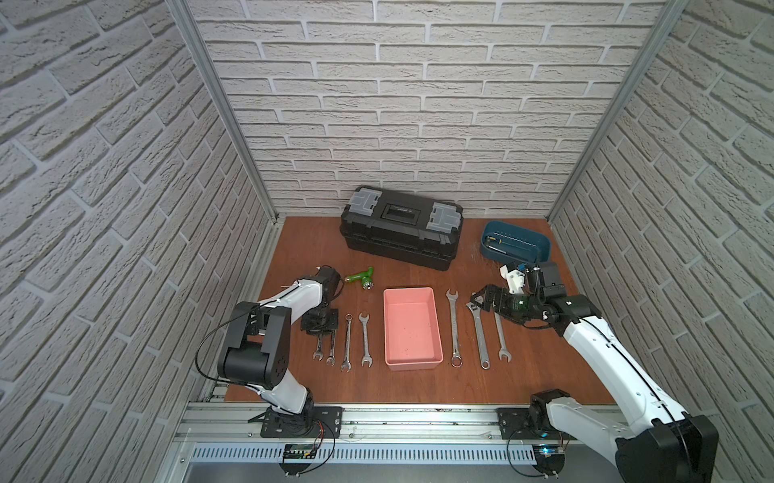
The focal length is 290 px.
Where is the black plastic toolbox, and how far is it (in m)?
(377, 222), 0.972 m
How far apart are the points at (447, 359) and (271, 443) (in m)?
0.506
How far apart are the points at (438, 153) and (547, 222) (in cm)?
58.7
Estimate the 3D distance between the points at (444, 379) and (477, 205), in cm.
70.7
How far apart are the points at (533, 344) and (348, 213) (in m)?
0.721
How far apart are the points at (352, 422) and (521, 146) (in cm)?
101.2
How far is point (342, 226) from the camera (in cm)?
103.4
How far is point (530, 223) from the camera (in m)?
1.216
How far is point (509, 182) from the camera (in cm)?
114.2
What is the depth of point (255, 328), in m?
0.511
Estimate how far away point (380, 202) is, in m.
1.033
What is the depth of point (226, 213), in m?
0.937
